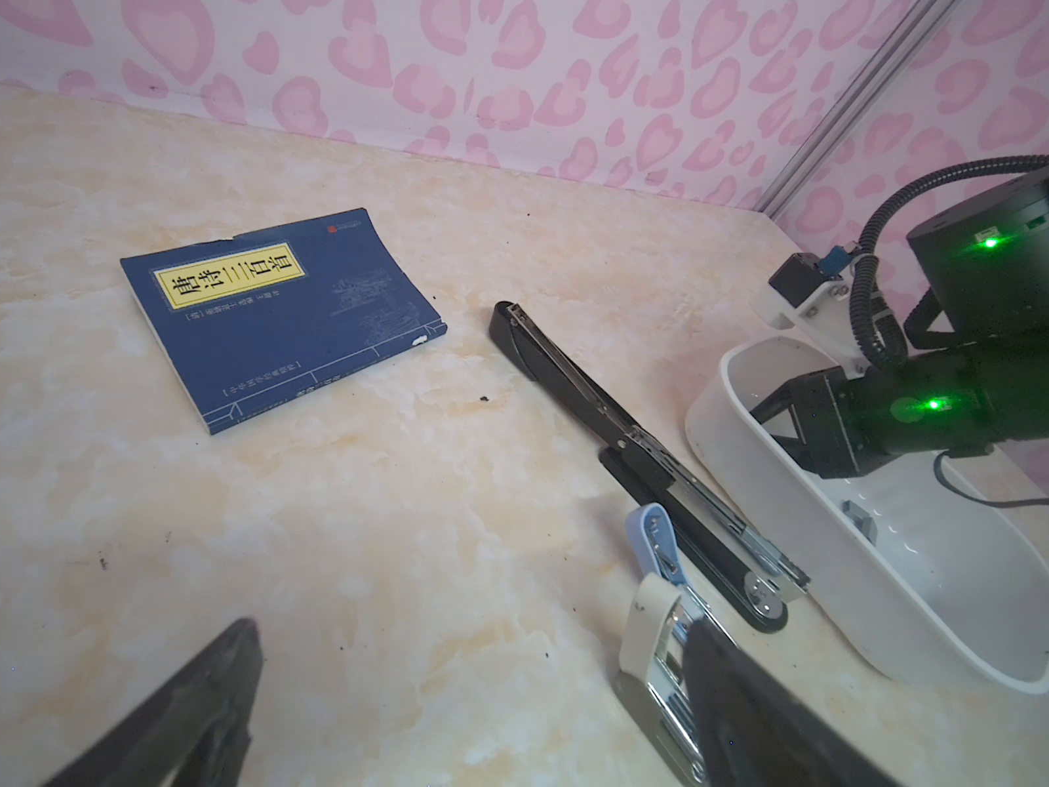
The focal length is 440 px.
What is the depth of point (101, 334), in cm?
27.6
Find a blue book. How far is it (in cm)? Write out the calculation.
Location: (276, 309)
Endpoints: (163, 348), (387, 251)
Span in the image = sqrt((387 - 163)^2 + (348 - 251)^2) = 244 px
Real span: about 18.1 cm
Depth = focal length * real span / span in the image = 440 * 18.1 / 244 = 32.6 cm
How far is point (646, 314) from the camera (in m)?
0.47
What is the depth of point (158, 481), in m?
0.24
